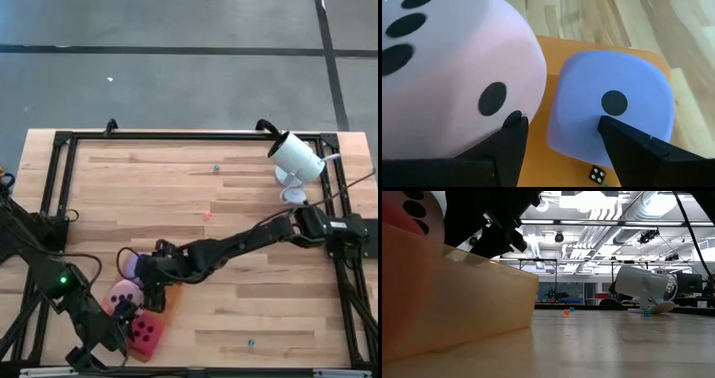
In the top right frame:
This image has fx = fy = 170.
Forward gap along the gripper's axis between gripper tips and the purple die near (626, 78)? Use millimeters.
The purple die near (626, 78): 8 mm.
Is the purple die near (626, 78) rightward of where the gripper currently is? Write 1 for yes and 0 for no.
1
